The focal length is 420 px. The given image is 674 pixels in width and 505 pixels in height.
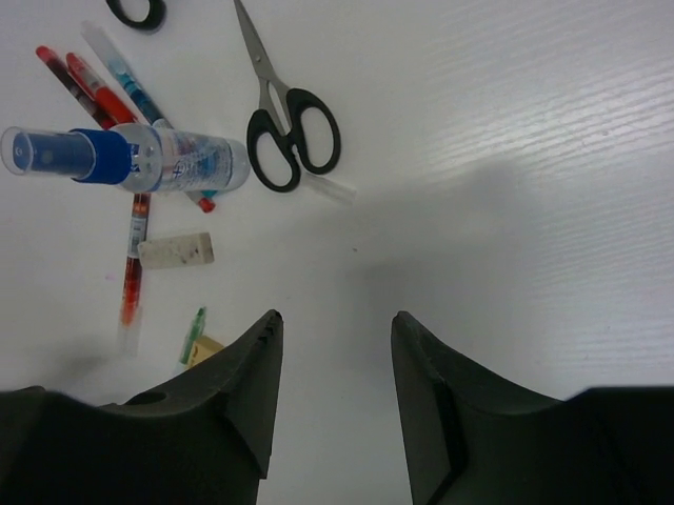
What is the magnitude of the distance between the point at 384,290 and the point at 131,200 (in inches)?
7.57

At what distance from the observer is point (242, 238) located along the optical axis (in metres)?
0.267

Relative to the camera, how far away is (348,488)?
275 mm

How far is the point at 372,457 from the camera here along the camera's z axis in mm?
264

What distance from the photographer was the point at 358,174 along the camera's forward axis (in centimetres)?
23.4

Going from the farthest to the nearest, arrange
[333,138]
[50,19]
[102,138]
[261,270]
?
[50,19], [261,270], [333,138], [102,138]

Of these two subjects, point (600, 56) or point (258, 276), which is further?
point (258, 276)

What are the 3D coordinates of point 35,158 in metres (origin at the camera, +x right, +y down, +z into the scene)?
(-0.108, -0.034, 0.144)

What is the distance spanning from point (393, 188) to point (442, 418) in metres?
0.173

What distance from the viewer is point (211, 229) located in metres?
0.275

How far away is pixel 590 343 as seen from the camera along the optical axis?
0.687ft

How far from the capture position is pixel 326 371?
0.866ft

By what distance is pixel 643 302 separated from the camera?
0.651ft

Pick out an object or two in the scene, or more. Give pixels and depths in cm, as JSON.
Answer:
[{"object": "blue-capped glue bottle", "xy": [126, 158], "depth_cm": 17.6}]

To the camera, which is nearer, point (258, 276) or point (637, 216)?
point (637, 216)

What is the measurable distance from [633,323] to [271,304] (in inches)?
7.91

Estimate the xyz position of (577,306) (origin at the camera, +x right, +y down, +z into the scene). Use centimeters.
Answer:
(11.9, 2.6, 20.8)
